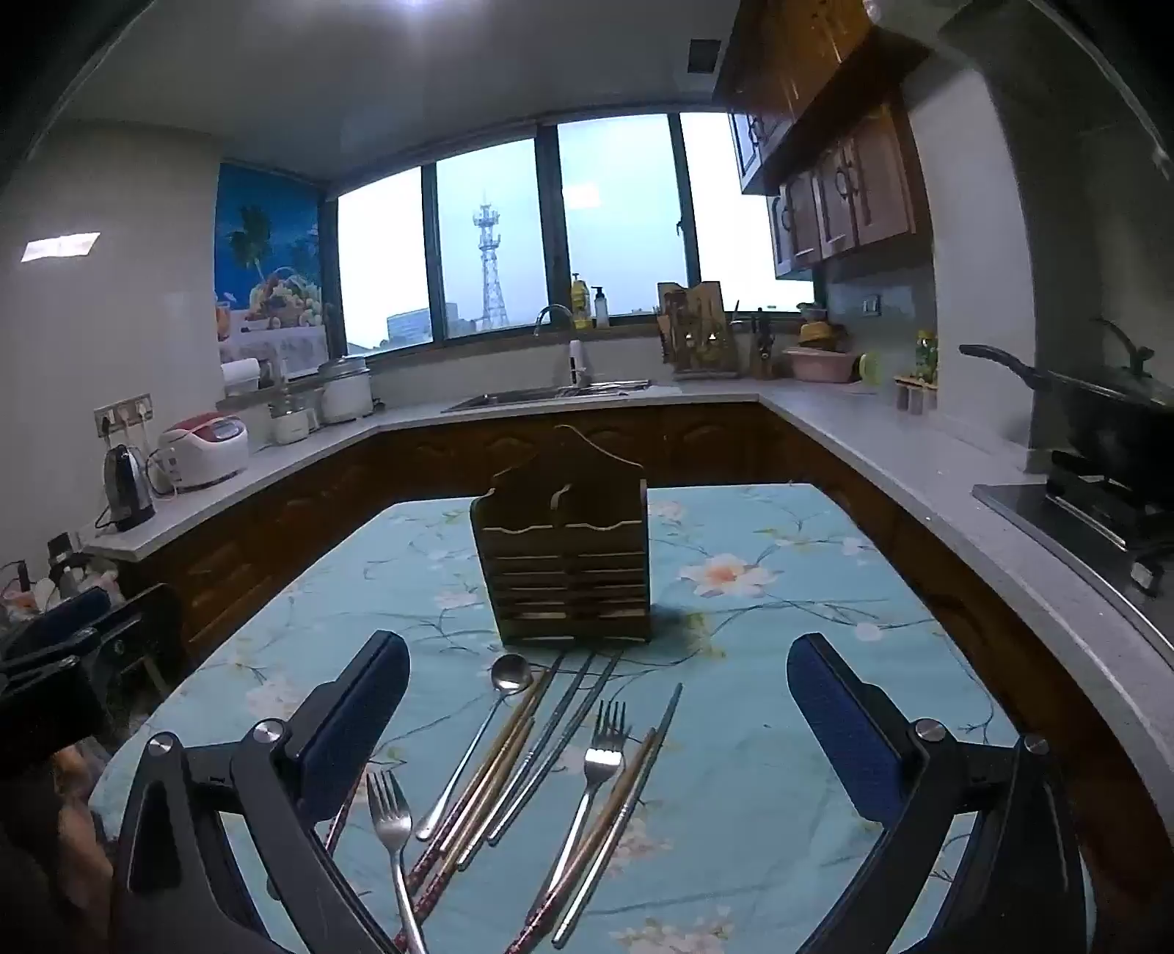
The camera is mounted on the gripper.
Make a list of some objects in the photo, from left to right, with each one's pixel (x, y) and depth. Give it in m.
- white pot: [293, 425], 1.517 m
- white pot: [346, 396], 1.824 m
- silver fork: [389, 811], 0.226 m
- chopstick: [420, 870], 0.186 m
- silver spoon: [511, 674], 0.352 m
- wooden cutlery holder: [560, 535], 0.366 m
- yellow soap bottle: [580, 299], 1.899 m
- silver fork: [604, 757], 0.273 m

